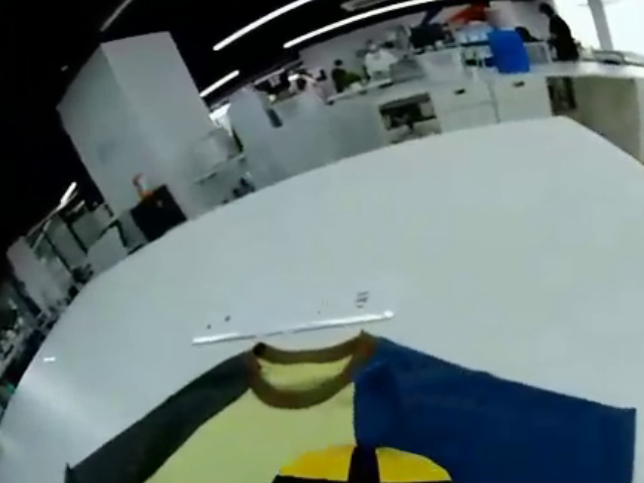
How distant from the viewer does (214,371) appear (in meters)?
0.324

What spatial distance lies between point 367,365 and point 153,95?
3100mm

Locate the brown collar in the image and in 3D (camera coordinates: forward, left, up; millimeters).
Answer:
[300, 369], at (277, 22, -119)

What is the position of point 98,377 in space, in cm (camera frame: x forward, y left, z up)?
(47.8, 46.4, -24.1)

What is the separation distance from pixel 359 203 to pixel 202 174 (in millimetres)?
2338

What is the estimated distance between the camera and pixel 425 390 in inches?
8.04

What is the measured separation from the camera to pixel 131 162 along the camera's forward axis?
2446 mm

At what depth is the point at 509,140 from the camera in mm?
566

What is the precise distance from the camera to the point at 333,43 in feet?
17.481

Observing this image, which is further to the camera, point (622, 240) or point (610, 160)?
point (610, 160)

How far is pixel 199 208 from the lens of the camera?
2712mm

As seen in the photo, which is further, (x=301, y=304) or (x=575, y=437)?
(x=301, y=304)

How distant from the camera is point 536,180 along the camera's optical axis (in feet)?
1.298

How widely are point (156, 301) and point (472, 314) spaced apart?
632 millimetres

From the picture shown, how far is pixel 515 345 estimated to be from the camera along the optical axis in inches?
8.04

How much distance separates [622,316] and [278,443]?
12.37 inches

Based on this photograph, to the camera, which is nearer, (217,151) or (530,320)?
(530,320)

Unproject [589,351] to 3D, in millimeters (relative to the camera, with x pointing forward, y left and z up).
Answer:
(164, -202, -74)

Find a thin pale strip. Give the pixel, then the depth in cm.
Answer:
[296, 328], 34.1 cm
